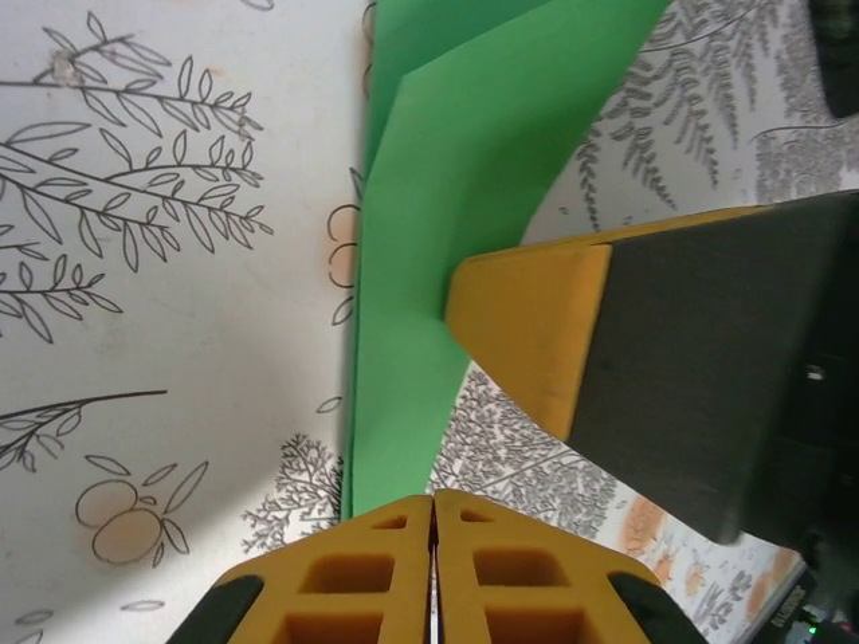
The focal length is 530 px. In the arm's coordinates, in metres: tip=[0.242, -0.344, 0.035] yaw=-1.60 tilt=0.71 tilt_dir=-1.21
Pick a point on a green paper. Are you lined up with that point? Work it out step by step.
Green paper: pixel (485, 124)
Spot straight below the gripper: (356, 465)
Offset right in the image ≈ 0.032 m
Offset up in the image ≈ 0.072 m
Image right, in the arm's axes = (cos(yaw), sin(yaw)) = (cos(-1.60), sin(-1.60)) = (-0.029, -1.000)
Image up, in the arm's axes = (-sin(yaw), cos(yaw)) = (1.000, -0.029)
Move = offset right × image right + offset up × image up = 0.032 × (-0.029, -1.000) + 0.072 × (1.000, -0.029) = (0.071, -0.034) m
Target = tip + move = (0.242, -0.344) + (0.071, -0.034) = (0.313, -0.378) m
Length of the move = √(0.071² + (-0.034)²) = 0.079 m
Lined up (within 0.02 m)? 0.079 ≥ 0.02, so no
